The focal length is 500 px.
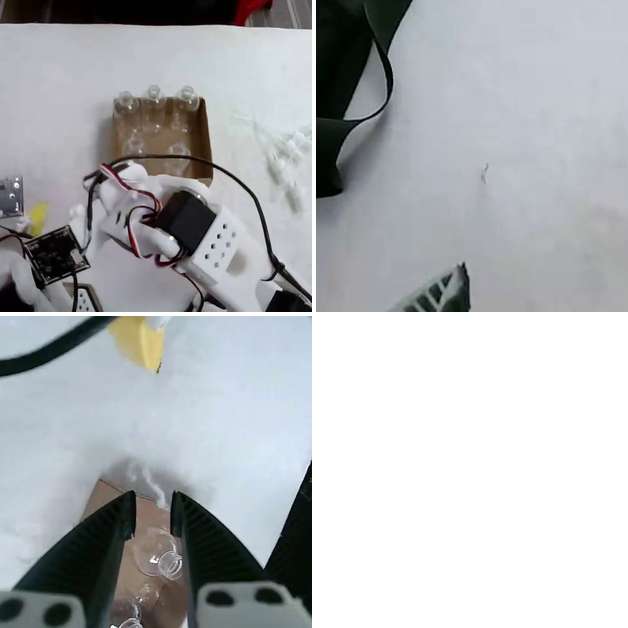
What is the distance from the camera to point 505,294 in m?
0.247

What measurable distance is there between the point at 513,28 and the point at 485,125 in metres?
0.077

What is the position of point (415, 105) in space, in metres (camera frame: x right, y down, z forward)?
(-0.038, -0.033, 0.343)

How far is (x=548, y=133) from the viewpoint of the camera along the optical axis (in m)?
0.285

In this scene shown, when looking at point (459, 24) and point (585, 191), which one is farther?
point (459, 24)

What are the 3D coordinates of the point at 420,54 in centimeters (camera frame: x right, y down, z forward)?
(-3.6, -7.2, 36.7)

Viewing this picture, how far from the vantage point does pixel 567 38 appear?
1.035ft

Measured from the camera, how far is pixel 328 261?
306 millimetres

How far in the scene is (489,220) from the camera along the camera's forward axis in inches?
10.69

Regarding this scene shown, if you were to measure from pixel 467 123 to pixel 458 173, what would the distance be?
35mm

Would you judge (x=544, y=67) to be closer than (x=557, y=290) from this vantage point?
No

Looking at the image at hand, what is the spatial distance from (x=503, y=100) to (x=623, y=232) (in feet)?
0.380

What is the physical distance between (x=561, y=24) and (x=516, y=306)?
0.594 ft

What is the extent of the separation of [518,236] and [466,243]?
30 mm

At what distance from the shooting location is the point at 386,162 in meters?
0.327

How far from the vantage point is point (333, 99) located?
0.375 metres

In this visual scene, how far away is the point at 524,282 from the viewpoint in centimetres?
24.6

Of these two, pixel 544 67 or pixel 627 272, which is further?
pixel 544 67

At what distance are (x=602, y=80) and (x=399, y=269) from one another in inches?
6.18

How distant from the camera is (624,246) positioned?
0.233 metres

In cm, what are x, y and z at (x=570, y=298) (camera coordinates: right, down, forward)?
(4.6, 6.7, 23.3)
